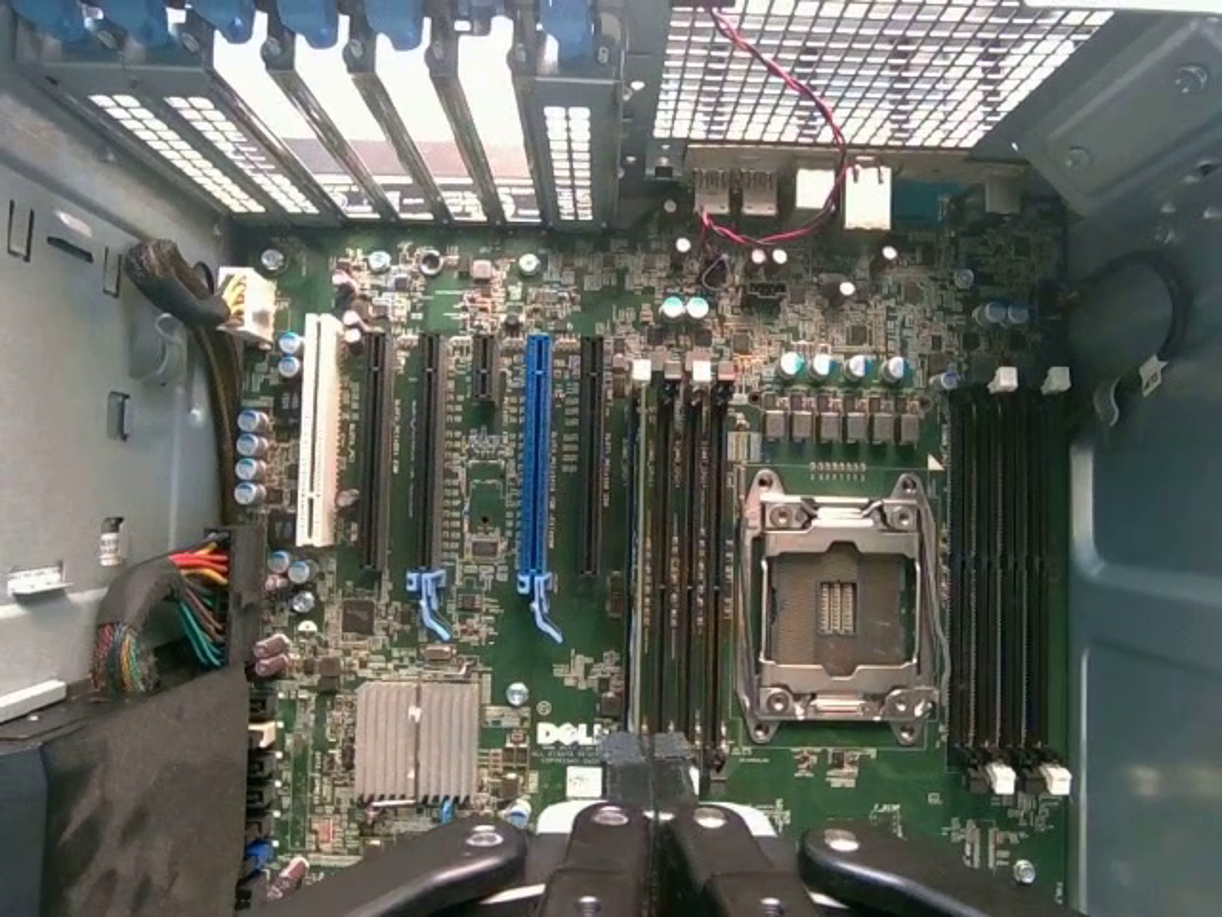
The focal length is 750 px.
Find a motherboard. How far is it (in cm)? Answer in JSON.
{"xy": [646, 482], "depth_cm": 29.2}
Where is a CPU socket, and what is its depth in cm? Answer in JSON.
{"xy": [833, 602], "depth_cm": 29.0}
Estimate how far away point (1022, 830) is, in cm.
29.0
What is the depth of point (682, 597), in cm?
28.9
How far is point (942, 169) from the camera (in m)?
0.275
